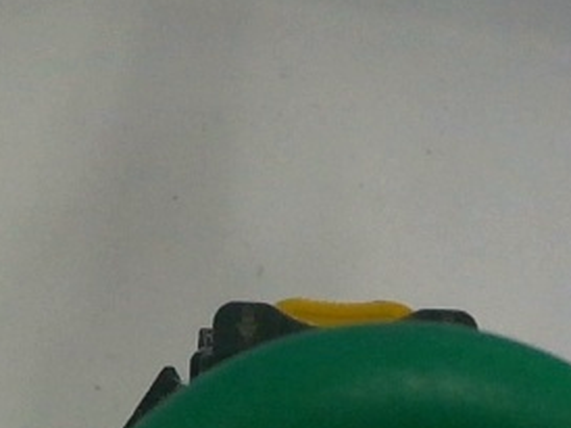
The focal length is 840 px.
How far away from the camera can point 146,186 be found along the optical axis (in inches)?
12.42

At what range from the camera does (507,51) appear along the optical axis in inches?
15.14

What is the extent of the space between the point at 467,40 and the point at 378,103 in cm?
6.2

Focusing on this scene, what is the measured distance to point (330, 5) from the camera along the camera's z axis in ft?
1.271

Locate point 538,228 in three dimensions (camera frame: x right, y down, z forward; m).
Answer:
(0.097, 0.005, 0.329)

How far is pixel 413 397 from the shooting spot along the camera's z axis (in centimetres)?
6.7

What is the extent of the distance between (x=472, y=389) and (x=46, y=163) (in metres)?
0.272

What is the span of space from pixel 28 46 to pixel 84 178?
0.251 ft

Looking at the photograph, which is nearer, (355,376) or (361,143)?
(355,376)

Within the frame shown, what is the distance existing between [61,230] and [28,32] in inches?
4.19

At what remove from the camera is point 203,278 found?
295 millimetres

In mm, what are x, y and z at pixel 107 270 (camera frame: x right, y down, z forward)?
(-63, 20, 292)

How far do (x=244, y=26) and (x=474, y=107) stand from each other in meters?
0.106

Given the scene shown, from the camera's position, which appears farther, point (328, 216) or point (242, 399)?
point (328, 216)

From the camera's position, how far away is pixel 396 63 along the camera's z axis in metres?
0.371

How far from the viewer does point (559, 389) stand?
2.71 inches

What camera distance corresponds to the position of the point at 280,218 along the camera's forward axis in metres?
0.315

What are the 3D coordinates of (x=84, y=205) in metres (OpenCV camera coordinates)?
(-0.075, -0.003, 0.307)

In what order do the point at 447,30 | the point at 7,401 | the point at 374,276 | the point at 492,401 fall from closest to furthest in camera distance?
the point at 492,401, the point at 7,401, the point at 374,276, the point at 447,30

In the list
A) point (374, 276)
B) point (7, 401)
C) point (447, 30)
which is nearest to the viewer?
point (7, 401)

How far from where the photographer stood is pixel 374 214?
1.056ft

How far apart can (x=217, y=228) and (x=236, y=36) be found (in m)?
0.103
